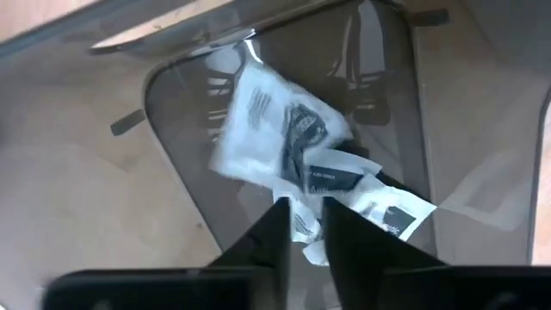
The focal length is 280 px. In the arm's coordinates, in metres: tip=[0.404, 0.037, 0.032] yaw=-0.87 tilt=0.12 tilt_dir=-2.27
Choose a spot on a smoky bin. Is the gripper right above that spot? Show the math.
Smoky bin: at (172, 120)
Going straight down, the gripper lands at: (300, 184)
Offset right in the image ~ -0.057 m
Offset up in the image ~ 0.025 m
Image right, in the arm's axes = (cos(yaw), sin(yaw)) = (cos(-0.87), sin(-0.87)) = (0.645, -0.764)
Image up, in the arm's axes = (-sin(yaw), cos(yaw)) = (0.764, 0.645)
Move = offset right * image right + offset up * image up = -0.057 * (0.645, -0.764) + 0.025 * (0.764, 0.645) = (-0.018, 0.060) m
Target = tip + move = (0.404, 0.037) + (-0.018, 0.060) = (0.386, 0.097) m
Length of the move = sqrt((-0.018)**2 + 0.060**2) = 0.063 m
Lined up (within 0.02 m)? 0.063 >= 0.02, so no
